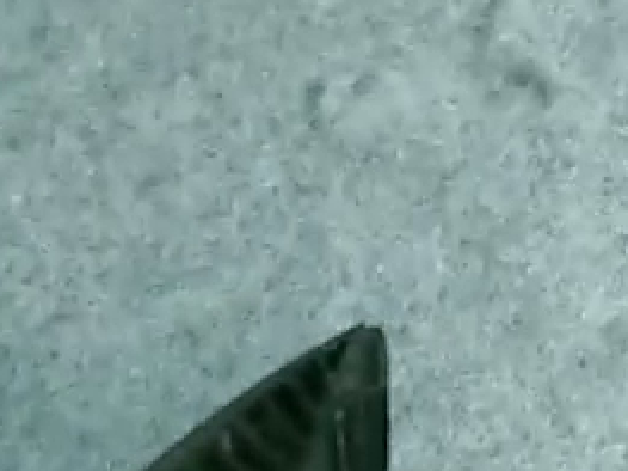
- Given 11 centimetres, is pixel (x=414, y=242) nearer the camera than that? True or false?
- False.
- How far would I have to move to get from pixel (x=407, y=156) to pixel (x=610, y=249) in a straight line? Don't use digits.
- Five centimetres.
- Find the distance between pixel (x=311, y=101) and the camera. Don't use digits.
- Twenty-one centimetres.
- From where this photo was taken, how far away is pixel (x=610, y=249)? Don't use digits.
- Twenty-one centimetres.
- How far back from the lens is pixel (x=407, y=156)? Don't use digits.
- Twenty-two centimetres.
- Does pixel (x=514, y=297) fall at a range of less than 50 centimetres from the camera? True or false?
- True.
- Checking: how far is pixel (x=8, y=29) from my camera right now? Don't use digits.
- Twenty-one centimetres.
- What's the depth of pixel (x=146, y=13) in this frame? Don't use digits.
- Twenty-one centimetres.
